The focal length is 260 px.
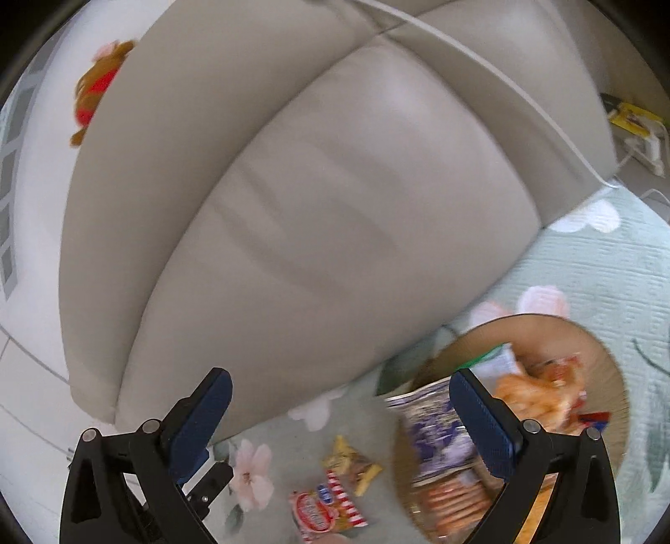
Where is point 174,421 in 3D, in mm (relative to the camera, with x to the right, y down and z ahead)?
(-52, 41, 63)

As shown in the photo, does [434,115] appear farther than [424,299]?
No

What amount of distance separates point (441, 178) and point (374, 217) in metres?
0.090

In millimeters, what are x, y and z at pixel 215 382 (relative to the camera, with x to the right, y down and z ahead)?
(-47, 35, 89)

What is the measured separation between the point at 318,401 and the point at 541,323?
1.263ft

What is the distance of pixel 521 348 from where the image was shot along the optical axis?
230 millimetres

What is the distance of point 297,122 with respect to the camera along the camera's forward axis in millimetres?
234

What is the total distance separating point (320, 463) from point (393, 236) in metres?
0.387

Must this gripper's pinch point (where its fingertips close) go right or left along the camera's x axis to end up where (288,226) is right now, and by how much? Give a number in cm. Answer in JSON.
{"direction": "left", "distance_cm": 5.4}

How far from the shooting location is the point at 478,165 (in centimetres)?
24.4

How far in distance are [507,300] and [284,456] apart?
19.27 inches

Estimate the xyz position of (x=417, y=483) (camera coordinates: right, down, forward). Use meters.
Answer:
(0.085, 0.201, 0.208)

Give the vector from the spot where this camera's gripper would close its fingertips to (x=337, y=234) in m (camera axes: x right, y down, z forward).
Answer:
(-0.001, -0.098, 0.144)

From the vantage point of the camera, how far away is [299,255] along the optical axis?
0.933ft

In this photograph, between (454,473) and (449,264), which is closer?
(454,473)

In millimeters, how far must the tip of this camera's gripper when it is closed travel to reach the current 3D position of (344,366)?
244

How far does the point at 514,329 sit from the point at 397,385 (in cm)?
18.8

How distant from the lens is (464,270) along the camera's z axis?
29.4cm

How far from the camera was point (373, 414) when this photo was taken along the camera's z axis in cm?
36.2

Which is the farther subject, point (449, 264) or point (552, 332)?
point (449, 264)

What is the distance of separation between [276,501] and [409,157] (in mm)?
644

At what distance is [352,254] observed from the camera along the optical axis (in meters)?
0.283

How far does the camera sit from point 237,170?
0.259m

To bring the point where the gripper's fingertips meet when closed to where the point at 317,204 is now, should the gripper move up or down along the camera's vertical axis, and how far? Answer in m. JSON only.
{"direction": "up", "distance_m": 0.129}

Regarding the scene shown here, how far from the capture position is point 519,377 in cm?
18.3
